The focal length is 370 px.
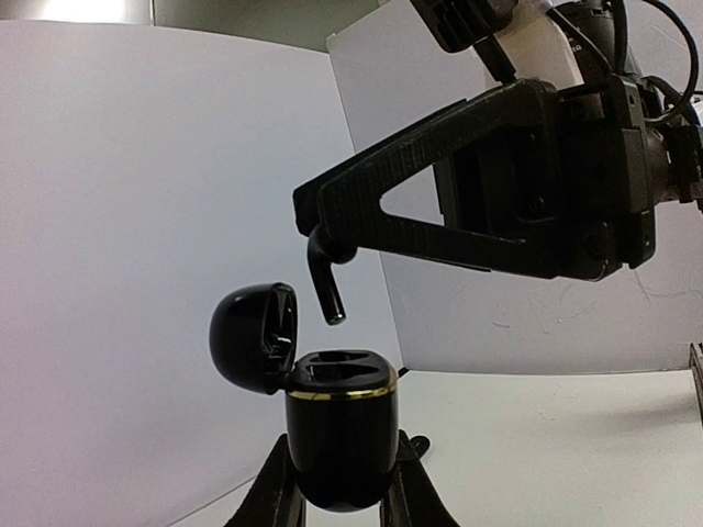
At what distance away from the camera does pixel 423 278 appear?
0.932 metres

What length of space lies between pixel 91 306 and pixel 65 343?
71 mm

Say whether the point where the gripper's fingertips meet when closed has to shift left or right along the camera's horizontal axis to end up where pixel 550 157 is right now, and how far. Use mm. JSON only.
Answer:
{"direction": "right", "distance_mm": 67}

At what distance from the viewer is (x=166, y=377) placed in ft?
1.805

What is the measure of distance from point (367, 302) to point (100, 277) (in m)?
0.629

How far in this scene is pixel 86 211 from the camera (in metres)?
0.486

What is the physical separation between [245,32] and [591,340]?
1123 mm

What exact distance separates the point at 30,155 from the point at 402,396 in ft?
2.897

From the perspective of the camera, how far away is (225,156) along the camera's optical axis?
2.262 ft

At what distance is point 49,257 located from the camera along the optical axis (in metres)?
0.438

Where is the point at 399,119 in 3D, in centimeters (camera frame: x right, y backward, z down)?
(14.4, -87.6, -34.1)

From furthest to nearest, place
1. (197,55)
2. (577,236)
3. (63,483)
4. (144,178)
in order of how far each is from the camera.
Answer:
(197,55) → (144,178) → (63,483) → (577,236)

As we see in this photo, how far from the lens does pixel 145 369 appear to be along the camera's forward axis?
1.726 feet

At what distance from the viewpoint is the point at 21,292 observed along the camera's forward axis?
39.9 centimetres

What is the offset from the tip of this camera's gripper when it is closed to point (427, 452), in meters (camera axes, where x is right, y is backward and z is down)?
(0.150, -0.480, 0.284)

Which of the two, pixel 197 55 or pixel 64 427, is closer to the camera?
pixel 64 427

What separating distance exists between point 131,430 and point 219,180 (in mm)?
472

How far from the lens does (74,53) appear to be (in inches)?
18.37

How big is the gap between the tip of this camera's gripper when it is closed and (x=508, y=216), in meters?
0.088

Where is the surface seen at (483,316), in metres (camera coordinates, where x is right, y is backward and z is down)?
(0.339, -0.839, 0.141)

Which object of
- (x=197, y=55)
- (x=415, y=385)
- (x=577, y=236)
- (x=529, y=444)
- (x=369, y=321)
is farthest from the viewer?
(x=369, y=321)

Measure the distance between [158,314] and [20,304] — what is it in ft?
0.754

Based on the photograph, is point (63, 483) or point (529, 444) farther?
point (529, 444)

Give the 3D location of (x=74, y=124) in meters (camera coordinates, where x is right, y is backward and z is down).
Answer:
(-0.432, -0.474, -0.215)

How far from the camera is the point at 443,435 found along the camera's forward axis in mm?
616

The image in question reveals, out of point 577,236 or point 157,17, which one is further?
point 157,17

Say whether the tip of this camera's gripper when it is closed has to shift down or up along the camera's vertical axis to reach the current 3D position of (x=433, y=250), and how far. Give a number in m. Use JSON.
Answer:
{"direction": "up", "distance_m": 0.055}
